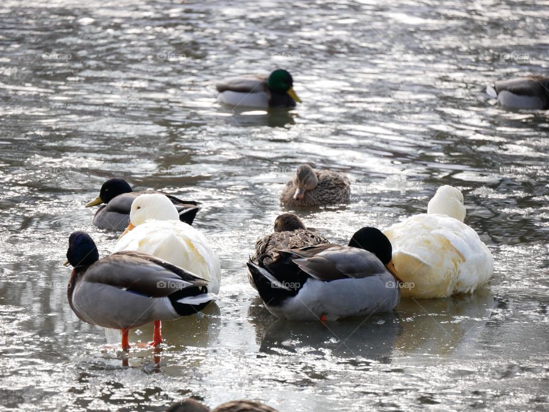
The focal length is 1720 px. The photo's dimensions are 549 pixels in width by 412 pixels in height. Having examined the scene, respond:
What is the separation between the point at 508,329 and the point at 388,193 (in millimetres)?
7347

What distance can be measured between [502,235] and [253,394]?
23.0 feet

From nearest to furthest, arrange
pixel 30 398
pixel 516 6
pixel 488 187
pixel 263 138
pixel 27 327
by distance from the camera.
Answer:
pixel 30 398
pixel 27 327
pixel 488 187
pixel 263 138
pixel 516 6

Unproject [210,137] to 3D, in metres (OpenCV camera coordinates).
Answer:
(-0.92, -0.98, 24.67)

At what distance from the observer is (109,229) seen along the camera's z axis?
16984mm

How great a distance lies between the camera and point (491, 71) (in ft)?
109

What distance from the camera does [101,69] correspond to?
3294cm

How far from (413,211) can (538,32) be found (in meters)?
23.0

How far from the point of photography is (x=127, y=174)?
2084cm

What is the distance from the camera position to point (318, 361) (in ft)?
36.4

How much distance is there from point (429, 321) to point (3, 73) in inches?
808

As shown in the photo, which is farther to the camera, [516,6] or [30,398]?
[516,6]

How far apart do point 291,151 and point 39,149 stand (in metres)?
3.42

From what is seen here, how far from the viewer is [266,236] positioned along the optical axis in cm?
1361

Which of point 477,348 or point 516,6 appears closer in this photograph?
point 477,348

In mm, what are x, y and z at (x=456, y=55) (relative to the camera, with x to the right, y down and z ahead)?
(3790, -3142, 35781)

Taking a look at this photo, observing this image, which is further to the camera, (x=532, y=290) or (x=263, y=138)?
(x=263, y=138)

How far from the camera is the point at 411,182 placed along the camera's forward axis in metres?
20.4

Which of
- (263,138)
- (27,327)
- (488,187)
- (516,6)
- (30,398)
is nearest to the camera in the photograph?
(30,398)

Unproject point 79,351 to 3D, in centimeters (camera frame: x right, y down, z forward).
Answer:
(-128, 96, 1129)

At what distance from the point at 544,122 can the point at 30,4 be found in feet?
76.5

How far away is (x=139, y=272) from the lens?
1107 centimetres

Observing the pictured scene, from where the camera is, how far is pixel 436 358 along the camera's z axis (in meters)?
11.2
